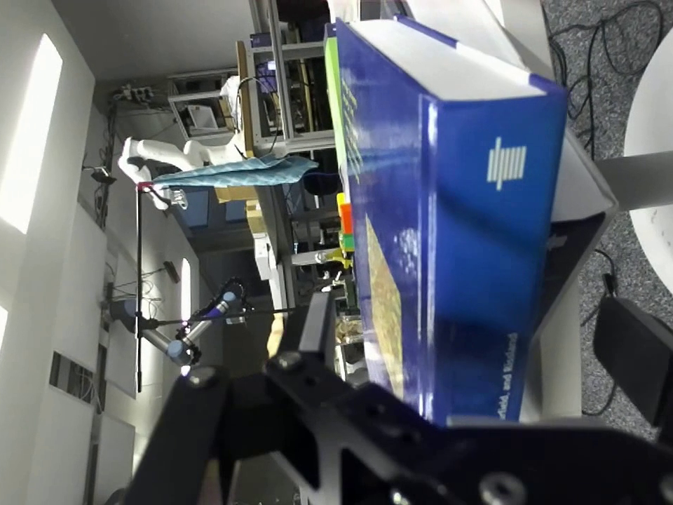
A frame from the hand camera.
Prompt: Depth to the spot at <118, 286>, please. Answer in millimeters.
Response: 4317 millimeters.

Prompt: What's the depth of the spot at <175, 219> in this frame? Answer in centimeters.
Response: 556.0 centimeters.

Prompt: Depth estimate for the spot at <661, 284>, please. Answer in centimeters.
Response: 113.9 centimeters.

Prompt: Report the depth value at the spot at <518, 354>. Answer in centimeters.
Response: 14.9 centimeters.

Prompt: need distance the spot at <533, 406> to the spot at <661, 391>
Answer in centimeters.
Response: 16.1 centimeters.

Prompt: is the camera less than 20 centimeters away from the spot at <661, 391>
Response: Yes.

